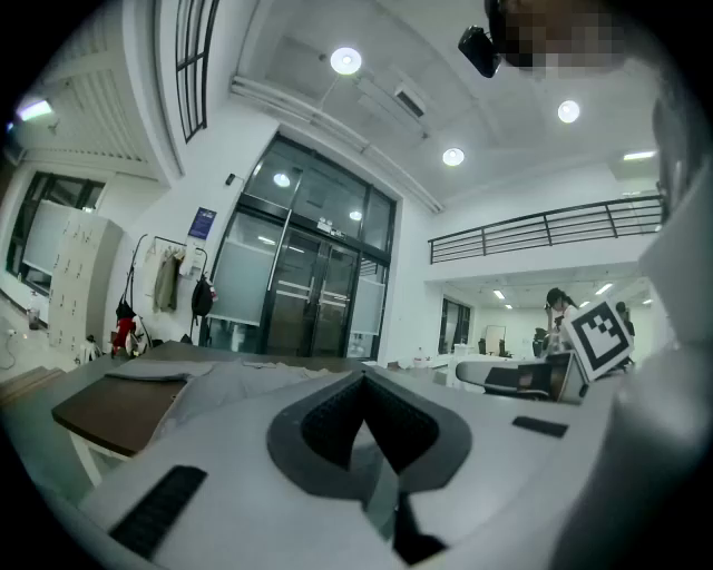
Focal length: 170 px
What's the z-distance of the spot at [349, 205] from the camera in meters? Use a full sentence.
Seen from the camera, the spot at [349, 205] lies at a depth of 3.71 meters.
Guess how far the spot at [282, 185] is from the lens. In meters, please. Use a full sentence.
In camera coordinates, the spot at [282, 185] has a depth of 2.81 meters.
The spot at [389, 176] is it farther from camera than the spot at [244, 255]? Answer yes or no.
yes
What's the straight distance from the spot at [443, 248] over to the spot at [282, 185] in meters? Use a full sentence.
The Euclidean distance from the spot at [443, 248] to the spot at [282, 185] measures 4.20 meters.
